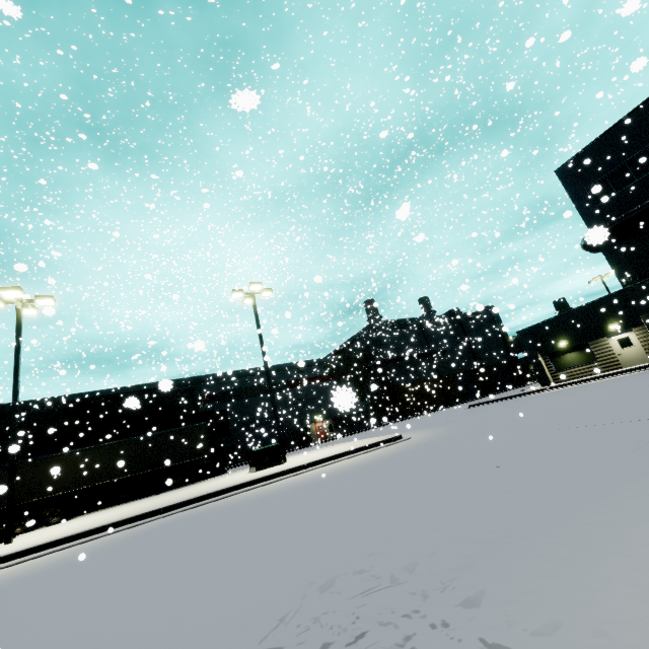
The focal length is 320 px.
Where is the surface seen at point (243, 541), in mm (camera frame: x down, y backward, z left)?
(3221, -4828, 1199)

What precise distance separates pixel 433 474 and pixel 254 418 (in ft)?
121

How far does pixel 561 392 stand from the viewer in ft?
60.9

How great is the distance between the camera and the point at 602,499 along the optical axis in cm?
298

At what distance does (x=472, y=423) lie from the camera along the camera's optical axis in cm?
1426

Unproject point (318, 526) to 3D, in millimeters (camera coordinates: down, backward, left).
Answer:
(2818, -4520, 78)

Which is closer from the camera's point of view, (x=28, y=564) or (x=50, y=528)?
(x=28, y=564)

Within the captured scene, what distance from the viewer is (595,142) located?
73.6 ft

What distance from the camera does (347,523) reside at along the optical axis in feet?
14.1

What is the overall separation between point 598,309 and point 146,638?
2943 centimetres

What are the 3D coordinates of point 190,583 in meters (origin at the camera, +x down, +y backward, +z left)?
(2.89, -3.62, 1.50)

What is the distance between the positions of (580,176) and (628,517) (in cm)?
2896

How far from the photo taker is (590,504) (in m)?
2.93

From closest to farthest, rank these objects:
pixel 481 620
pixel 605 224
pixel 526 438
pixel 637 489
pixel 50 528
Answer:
pixel 481 620
pixel 637 489
pixel 526 438
pixel 50 528
pixel 605 224

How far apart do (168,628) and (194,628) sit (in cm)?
30

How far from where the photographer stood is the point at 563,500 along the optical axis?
3188mm

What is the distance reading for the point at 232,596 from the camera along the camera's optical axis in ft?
9.77

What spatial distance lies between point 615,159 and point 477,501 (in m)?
28.2

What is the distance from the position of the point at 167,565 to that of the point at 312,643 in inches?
144

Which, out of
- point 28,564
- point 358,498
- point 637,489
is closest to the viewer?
point 637,489

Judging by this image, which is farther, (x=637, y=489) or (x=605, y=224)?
(x=605, y=224)

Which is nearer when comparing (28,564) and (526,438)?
(526,438)

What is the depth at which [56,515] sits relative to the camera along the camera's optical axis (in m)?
16.0
